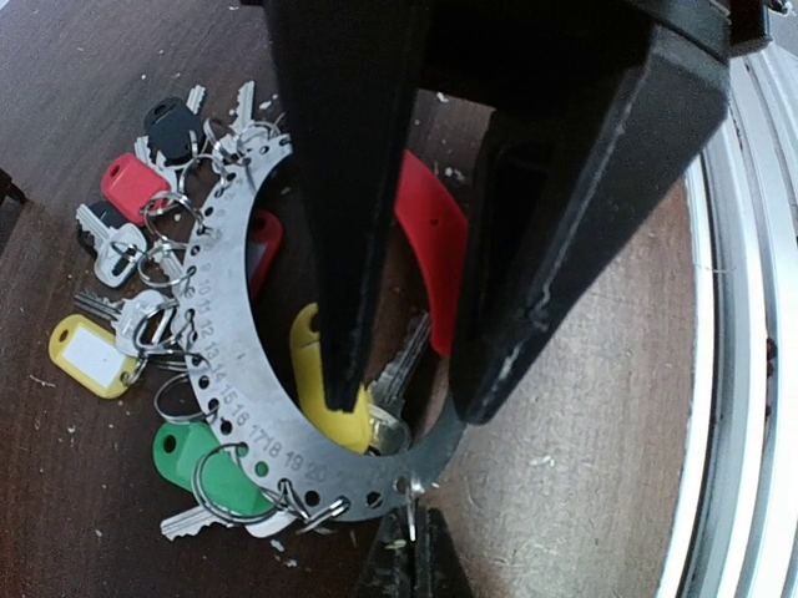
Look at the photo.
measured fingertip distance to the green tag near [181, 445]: 8 centimeters
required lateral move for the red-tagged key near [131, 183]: left
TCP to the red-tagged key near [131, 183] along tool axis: 8 centimeters
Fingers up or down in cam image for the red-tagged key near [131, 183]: up
